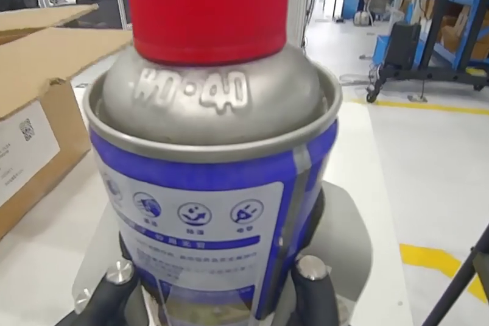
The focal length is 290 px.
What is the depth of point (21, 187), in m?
0.315
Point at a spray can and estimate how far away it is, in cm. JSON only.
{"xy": [213, 123], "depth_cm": 5.6}
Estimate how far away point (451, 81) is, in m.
2.043
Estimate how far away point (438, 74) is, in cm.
205.6
